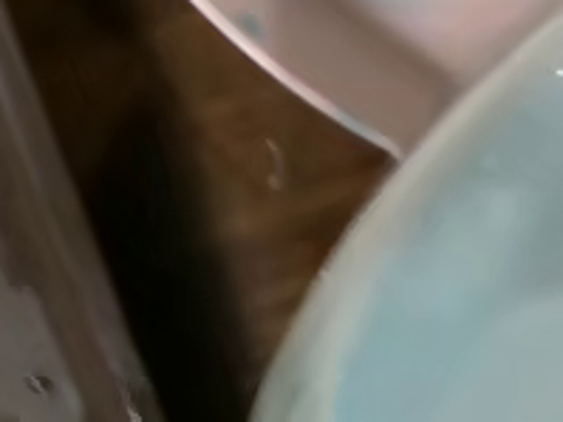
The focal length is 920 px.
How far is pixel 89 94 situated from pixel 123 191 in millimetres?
14

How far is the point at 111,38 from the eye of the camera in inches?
4.87

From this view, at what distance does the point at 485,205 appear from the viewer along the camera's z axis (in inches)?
4.73

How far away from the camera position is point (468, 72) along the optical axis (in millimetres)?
126

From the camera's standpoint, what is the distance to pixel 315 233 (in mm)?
134

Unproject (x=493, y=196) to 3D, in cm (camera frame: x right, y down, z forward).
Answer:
(2.8, -0.2, 12.0)

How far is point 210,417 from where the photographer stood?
0.143 meters

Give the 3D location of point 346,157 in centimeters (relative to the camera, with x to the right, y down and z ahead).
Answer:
(0.9, -0.8, 13.0)

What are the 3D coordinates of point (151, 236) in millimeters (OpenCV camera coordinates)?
(-18, 3, 133)

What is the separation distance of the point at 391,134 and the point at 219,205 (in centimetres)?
2.7

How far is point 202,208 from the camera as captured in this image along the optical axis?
13.2 cm

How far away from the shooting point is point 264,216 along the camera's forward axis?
0.435ft

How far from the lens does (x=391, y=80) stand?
123mm

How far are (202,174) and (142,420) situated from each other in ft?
0.132

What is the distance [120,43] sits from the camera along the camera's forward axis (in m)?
0.124
